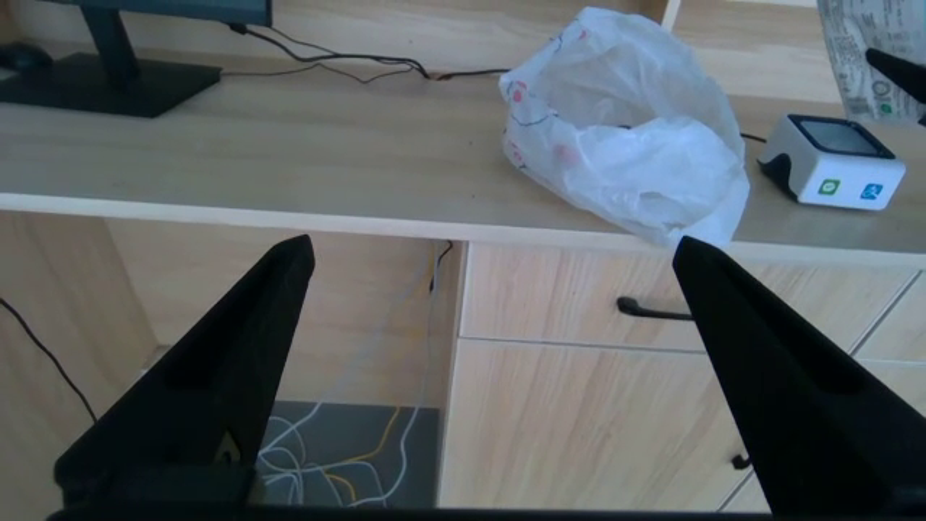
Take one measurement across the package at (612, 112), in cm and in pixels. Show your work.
Real size ~ 23.5 cm
Edge pixels: (517, 68), (745, 175)
Apparent size = sqrt((745 - 517)**2 + (175 - 68)**2) = 252 px
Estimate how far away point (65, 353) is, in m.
0.957
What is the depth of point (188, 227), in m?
0.995
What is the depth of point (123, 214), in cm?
42.9
